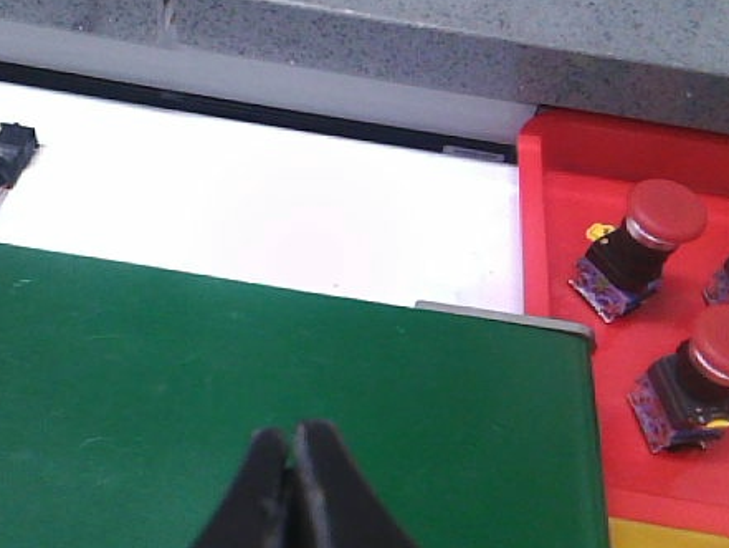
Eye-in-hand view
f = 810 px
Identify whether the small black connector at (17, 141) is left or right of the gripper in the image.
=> left
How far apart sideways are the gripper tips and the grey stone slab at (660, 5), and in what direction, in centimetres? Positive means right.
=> +20.6
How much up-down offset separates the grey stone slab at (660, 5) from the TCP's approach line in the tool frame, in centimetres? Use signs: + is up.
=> +4.6
